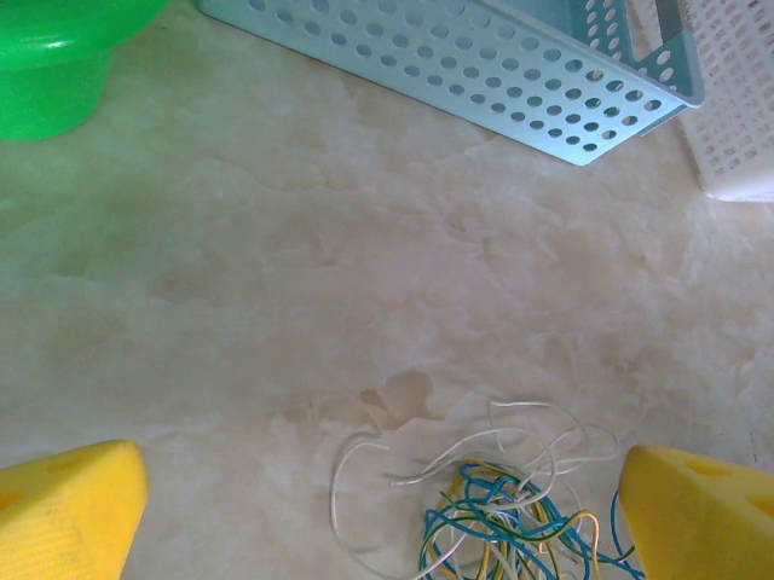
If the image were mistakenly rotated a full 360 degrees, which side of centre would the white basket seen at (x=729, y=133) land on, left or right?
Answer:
right
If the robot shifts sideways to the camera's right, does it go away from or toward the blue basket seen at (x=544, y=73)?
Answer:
toward
